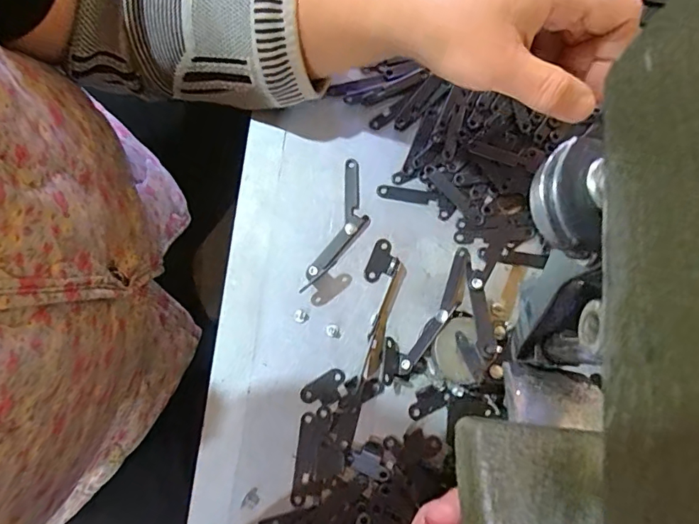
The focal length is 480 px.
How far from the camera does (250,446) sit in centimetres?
28.9

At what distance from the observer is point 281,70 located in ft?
0.928

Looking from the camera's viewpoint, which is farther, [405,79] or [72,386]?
[405,79]

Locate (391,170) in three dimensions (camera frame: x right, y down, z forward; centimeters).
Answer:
(2.8, -6.1, 32.4)

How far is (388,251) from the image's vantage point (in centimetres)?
31.3

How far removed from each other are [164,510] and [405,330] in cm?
30.3

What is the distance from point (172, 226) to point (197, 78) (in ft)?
0.516

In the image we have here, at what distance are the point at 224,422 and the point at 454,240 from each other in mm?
184

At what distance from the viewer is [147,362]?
38.3 centimetres

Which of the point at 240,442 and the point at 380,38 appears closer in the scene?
the point at 380,38

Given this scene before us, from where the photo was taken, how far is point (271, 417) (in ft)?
0.963

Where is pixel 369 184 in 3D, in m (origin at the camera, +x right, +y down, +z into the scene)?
(0.014, -0.051, 0.322)

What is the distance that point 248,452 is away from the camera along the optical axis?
28.9 cm

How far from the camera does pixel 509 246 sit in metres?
0.314

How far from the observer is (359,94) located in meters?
0.333

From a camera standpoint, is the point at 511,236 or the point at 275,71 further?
the point at 511,236

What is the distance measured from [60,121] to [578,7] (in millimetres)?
271

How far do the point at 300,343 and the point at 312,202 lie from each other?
9.3 cm

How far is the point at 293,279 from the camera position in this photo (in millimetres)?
307

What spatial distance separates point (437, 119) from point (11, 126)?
240 millimetres

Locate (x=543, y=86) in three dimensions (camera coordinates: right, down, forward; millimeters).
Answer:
(91, -82, 225)
